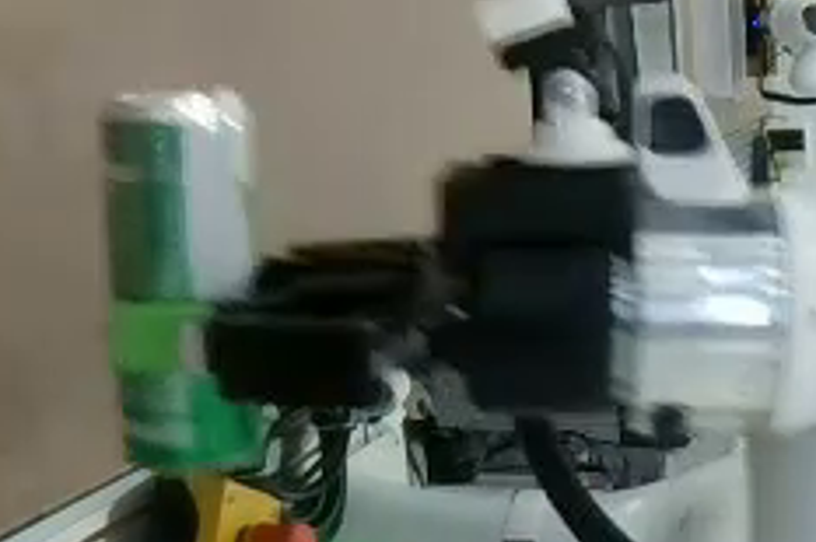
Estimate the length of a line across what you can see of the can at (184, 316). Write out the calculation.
Physical size ≈ 12.6 cm
Endpoints: (171, 92), (193, 469)
Size in pixels = √((193 − 171)² + (469 − 92)²) = 378 px
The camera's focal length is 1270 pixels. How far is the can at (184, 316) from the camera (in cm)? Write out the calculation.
Distance from the camera = focal length × physical size / size in pixels = 1270 × 12.6 / 378 = 42.3 cm
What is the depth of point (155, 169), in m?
0.397
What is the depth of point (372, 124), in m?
0.810
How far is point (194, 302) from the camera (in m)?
0.404
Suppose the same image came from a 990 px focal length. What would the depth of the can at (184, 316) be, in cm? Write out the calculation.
Distance from the camera = focal length × physical size / size in pixels = 990 × 12.6 / 378 = 33.0 cm
